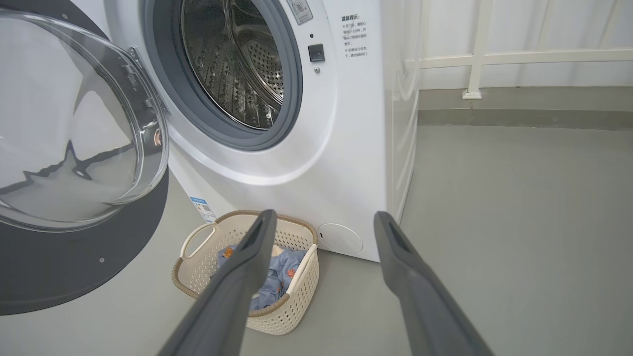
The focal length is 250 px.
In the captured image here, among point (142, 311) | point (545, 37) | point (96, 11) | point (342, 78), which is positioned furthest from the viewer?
point (545, 37)

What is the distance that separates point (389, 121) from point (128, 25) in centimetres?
49.6

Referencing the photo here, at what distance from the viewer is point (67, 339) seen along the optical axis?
56.1 centimetres

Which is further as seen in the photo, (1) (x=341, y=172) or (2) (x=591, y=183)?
(2) (x=591, y=183)

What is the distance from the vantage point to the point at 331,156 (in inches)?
16.55

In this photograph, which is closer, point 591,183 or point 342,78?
point 342,78

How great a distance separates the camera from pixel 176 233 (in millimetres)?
808

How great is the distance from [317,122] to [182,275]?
422mm

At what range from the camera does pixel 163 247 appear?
76.7cm

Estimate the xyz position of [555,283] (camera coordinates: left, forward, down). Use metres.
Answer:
(-0.461, 0.457, 0.202)

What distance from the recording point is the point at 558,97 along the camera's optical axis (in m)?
0.89

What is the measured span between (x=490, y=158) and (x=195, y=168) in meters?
0.89

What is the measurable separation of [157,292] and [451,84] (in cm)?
128.9

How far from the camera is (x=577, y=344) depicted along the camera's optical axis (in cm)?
37.3

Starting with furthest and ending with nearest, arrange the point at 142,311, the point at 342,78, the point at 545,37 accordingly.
1. the point at 545,37
2. the point at 142,311
3. the point at 342,78

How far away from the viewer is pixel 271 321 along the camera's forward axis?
40.5 centimetres

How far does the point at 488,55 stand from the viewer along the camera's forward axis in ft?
2.99

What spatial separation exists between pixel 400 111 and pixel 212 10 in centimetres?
53.2

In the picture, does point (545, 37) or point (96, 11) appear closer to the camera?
point (96, 11)

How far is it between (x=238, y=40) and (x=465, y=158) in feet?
2.58

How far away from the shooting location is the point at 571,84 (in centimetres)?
93.1

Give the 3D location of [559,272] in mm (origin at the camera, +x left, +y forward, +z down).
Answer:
(-483, 471, 187)

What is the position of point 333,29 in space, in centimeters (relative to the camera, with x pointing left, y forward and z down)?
(-2.0, 30.1, -18.2)
